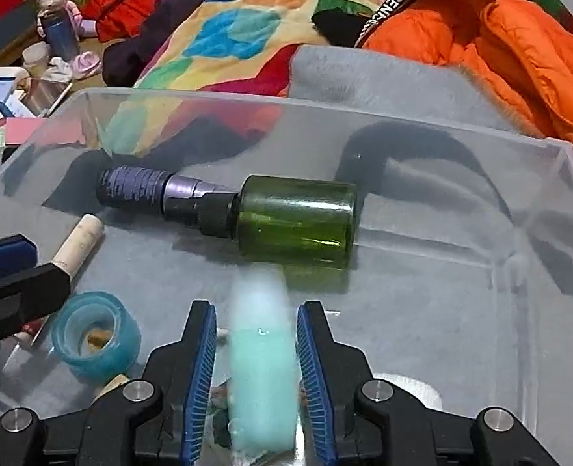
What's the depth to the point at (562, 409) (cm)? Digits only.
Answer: 12.7
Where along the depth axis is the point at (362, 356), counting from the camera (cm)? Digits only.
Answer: 9.6
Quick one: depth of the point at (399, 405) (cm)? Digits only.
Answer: 7.6
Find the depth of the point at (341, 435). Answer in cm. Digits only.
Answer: 7.2
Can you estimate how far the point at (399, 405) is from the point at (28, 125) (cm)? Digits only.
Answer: 79.0
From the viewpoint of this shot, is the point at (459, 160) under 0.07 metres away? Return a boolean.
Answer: false
